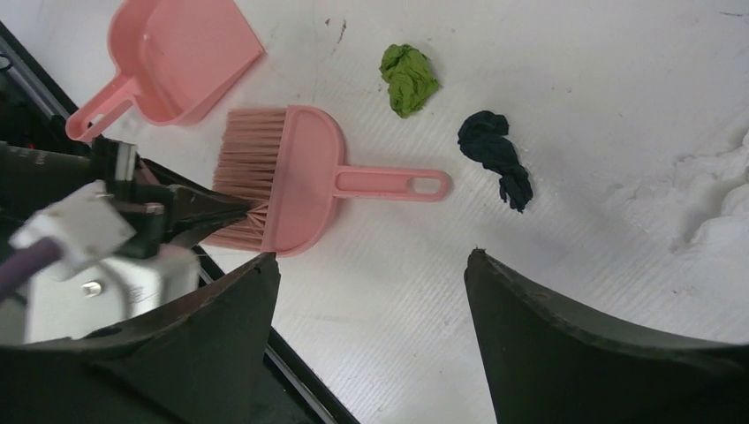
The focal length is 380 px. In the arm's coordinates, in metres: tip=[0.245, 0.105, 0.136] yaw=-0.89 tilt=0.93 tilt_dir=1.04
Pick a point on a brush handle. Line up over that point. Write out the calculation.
Brush handle: at (365, 183)
Spot straight below the gripper: (450, 236)
Offset right in the picture ~ -0.061 m
Offset up in the picture ~ 0.038 m
Picture right, in the arm's axes = (cos(yaw), sin(yaw)) = (cos(-0.89), sin(-0.89)) = (0.629, -0.777)
Picture up, in the arm's axes = (-sin(yaw), cos(yaw)) = (0.777, 0.629)
Move = offset right * picture right + offset up * picture up = -0.061 * (0.629, -0.777) + 0.038 * (0.777, 0.629) = (-0.009, 0.071) m
Target = tip + move = (0.245, 0.105) + (-0.009, 0.071) = (0.236, 0.176) m
Length of the move = sqrt((-0.009)**2 + 0.071**2) = 0.072 m
Lined up before the move (within 0.02 m)? 0.072 >= 0.02, so no
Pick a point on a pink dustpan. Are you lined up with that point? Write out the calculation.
Pink dustpan: at (185, 48)
Spot straight below the gripper: (450, 236)
Offset right in the picture ~ -0.253 m
Offset up in the picture ~ 0.172 m
Picture right, in the arm's axes = (cos(yaw), sin(yaw)) = (cos(-0.89), sin(-0.89)) = (0.629, -0.777)
Picture up, in the arm's axes = (-sin(yaw), cos(yaw)) = (0.777, 0.629)
Move = offset right * picture right + offset up * picture up = -0.253 * (0.629, -0.777) + 0.172 * (0.777, 0.629) = (-0.025, 0.305) m
Target = tip + move = (0.245, 0.105) + (-0.025, 0.305) = (0.220, 0.410) m
Length of the move = sqrt((-0.025)**2 + 0.305**2) = 0.306 m
Lined up (within 0.02 m)? 0.306 >= 0.02, so no
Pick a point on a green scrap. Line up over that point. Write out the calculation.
Green scrap: at (404, 68)
Spot straight below the gripper: (450, 236)
Offset right in the picture ~ -0.025 m
Offset up in the picture ~ 0.110 m
Picture right, in the arm's axes = (cos(yaw), sin(yaw)) = (cos(-0.89), sin(-0.89)) = (0.629, -0.777)
Picture up, in the arm's axes = (-sin(yaw), cos(yaw)) = (0.777, 0.629)
Move = offset right * picture right + offset up * picture up = -0.025 * (0.629, -0.777) + 0.110 * (0.777, 0.629) = (0.070, 0.089) m
Target = tip + move = (0.245, 0.105) + (0.070, 0.089) = (0.315, 0.194) m
Length of the move = sqrt(0.070**2 + 0.089**2) = 0.113 m
Lined up before the move (within 0.02 m)? 0.113 >= 0.02, so no
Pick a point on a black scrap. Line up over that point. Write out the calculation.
Black scrap: at (485, 145)
Spot straight below the gripper: (450, 236)
Offset right in the picture ~ 0.025 m
Offset up in the picture ~ 0.058 m
Picture right, in the arm's axes = (cos(yaw), sin(yaw)) = (cos(-0.89), sin(-0.89)) = (0.629, -0.777)
Picture up, in the arm's axes = (-sin(yaw), cos(yaw)) = (0.777, 0.629)
Move = offset right * picture right + offset up * picture up = 0.025 * (0.629, -0.777) + 0.058 * (0.777, 0.629) = (0.061, 0.017) m
Target = tip + move = (0.245, 0.105) + (0.061, 0.017) = (0.306, 0.122) m
Length of the move = sqrt(0.061**2 + 0.017**2) = 0.063 m
Lined up before the move (within 0.02 m)? 0.063 >= 0.02, so no
